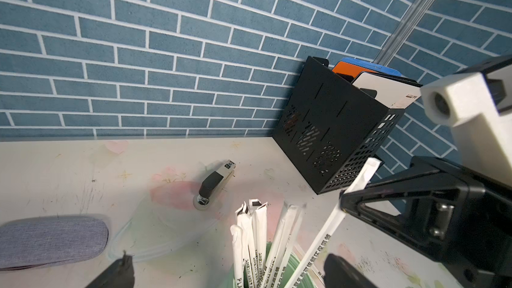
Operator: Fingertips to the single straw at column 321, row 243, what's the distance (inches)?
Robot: It measures 5.9 in.
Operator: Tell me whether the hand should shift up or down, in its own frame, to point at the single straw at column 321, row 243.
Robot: Move the gripper down.
